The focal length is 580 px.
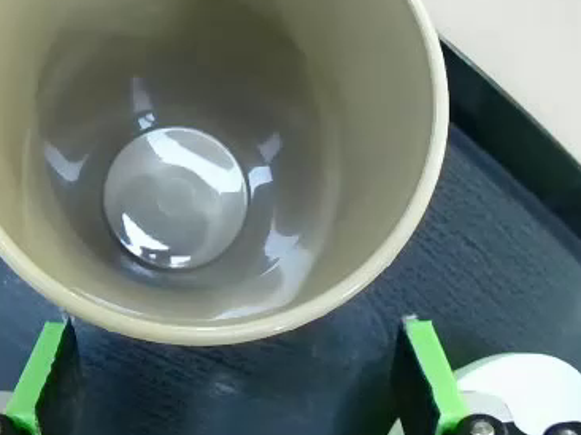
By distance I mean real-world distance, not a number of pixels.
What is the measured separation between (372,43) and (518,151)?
0.191 m

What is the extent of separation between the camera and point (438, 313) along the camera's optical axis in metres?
0.270

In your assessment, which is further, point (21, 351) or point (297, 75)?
point (21, 351)

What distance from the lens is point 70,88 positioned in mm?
135

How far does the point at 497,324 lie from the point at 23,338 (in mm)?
225

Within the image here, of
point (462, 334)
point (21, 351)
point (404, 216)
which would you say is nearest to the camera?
point (404, 216)

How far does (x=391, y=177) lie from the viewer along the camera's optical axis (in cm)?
11.0

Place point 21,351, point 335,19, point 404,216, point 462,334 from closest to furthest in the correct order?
point 404,216 < point 335,19 < point 21,351 < point 462,334

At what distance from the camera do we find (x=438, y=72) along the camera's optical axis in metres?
0.099

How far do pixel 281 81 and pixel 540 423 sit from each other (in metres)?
0.183

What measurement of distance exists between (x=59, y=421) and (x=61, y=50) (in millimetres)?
83

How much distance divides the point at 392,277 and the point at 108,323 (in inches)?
7.83

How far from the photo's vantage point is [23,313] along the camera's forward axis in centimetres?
22.5

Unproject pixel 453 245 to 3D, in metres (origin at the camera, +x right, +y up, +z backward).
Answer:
(0.080, -0.014, -0.275)

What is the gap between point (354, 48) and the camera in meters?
0.120

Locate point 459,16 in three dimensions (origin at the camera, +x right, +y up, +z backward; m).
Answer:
(0.094, 0.107, -0.291)

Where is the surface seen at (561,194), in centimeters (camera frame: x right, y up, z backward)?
(14.3, 1.0, -28.1)

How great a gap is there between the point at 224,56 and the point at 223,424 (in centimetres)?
16.3

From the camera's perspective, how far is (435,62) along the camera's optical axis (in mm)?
99

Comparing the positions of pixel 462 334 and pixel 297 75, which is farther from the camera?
pixel 462 334

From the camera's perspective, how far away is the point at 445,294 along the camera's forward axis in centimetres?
27.2

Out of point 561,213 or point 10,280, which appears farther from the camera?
point 561,213

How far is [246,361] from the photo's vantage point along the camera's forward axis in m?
0.246
